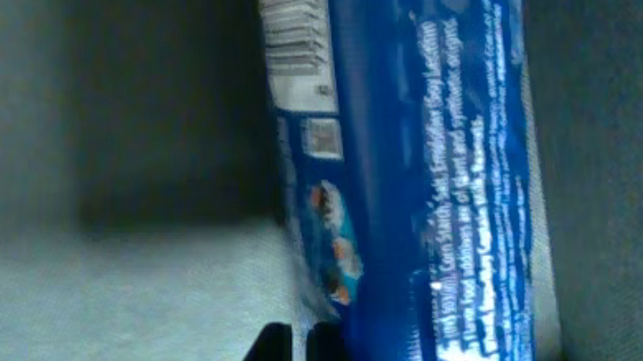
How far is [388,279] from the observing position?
0.08 m

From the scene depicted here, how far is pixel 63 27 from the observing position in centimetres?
9.9

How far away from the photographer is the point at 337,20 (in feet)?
0.24

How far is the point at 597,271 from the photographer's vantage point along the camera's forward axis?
0.13 metres

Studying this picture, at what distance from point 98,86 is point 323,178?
53 mm

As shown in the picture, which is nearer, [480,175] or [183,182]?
[480,175]

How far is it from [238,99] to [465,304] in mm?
61

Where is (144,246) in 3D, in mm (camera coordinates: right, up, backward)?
(-38, -14, -113)

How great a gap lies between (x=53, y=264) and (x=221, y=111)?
0.05 m

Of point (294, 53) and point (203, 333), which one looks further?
point (203, 333)

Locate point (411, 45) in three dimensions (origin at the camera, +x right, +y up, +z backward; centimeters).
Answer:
(1.2, 1.8, -7.2)

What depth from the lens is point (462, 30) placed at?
0.240ft

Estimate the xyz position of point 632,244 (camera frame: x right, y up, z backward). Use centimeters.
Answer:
(6.7, -1.4, -11.8)

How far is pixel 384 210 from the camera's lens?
77 millimetres

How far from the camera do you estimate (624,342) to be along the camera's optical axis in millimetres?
128

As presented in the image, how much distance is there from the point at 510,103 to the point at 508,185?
12 millimetres

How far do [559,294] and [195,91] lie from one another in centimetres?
10.5

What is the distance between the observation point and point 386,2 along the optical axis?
7.1cm

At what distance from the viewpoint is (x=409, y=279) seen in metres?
0.08

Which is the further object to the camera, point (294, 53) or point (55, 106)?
point (55, 106)
